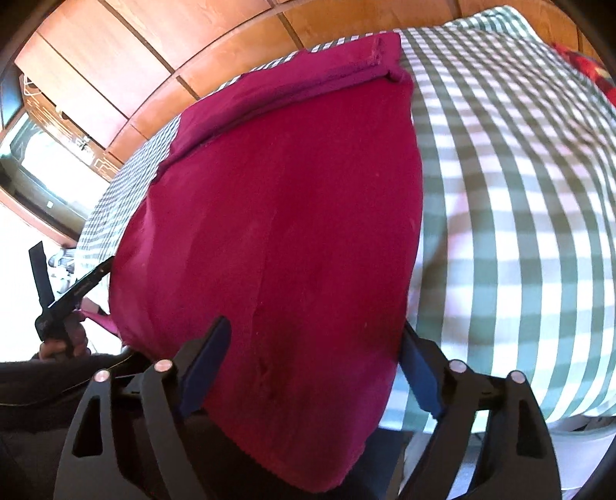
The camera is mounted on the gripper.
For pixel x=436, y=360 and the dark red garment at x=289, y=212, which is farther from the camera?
dark red garment at x=289, y=212

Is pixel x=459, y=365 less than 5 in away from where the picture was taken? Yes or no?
Yes

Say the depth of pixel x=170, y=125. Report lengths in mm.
591

